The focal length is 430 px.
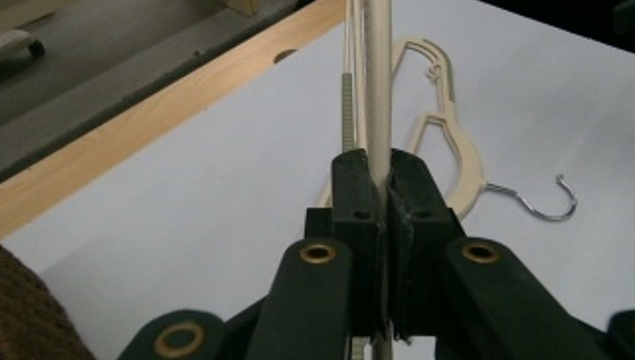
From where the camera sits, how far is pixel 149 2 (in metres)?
1.892

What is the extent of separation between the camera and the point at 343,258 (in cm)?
7.2

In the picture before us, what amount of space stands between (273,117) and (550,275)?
0.302 meters

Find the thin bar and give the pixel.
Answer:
[370, 42]

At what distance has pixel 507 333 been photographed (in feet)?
0.177

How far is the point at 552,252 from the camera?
34.2cm

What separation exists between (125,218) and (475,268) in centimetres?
38.4

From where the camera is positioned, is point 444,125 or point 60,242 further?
point 444,125

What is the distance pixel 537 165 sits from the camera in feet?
1.307

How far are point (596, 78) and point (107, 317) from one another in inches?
21.35

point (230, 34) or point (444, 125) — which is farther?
point (230, 34)

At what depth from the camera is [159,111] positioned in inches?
20.35

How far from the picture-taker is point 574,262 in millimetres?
334

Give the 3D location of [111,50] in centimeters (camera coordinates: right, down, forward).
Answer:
(-79.8, -50.5, 166.6)

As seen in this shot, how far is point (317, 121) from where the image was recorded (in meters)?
0.458

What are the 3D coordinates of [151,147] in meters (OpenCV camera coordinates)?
(-0.172, -0.034, 0.450)

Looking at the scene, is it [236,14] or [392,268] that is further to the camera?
[236,14]

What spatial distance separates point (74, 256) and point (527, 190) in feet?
1.312
